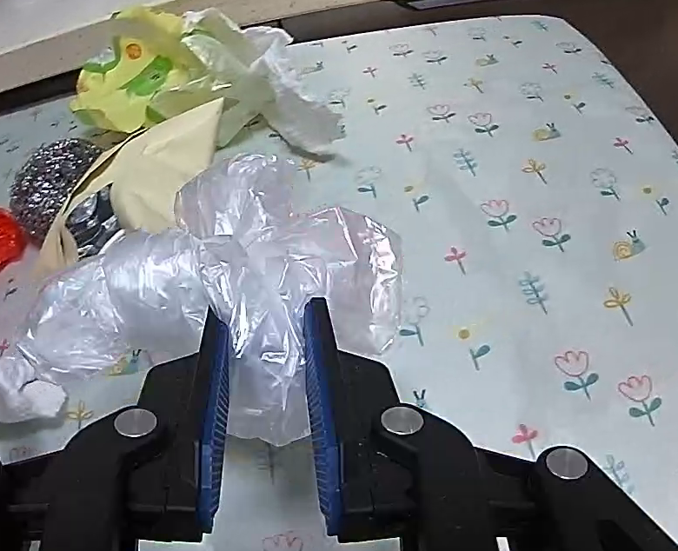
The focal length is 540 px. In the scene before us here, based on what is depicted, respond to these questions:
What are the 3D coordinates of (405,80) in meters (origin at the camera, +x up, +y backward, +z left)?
(0.138, -0.368, -0.050)

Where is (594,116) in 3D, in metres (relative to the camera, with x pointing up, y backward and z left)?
(0.094, -0.308, -0.166)

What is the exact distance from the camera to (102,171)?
10.13 inches

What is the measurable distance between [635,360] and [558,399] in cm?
4.0

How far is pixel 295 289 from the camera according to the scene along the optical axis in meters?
0.12

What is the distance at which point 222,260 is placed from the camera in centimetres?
11.9

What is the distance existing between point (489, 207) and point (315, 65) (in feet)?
0.68

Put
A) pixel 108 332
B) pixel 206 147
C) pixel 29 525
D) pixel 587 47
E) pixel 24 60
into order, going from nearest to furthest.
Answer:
pixel 29 525 → pixel 108 332 → pixel 206 147 → pixel 587 47 → pixel 24 60

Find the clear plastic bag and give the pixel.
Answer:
[266, 263]

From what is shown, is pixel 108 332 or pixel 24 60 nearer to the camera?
pixel 108 332

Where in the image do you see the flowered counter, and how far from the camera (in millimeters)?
[570,298], 232 millimeters

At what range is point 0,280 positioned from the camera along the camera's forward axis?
12.01 inches

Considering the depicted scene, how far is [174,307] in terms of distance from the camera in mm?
121

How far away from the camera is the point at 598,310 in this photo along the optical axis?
224 mm

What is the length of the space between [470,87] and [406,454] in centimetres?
32.1

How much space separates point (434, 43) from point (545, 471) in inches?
15.28

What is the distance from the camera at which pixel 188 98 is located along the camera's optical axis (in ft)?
1.02

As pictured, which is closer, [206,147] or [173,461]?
[173,461]

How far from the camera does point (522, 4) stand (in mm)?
419
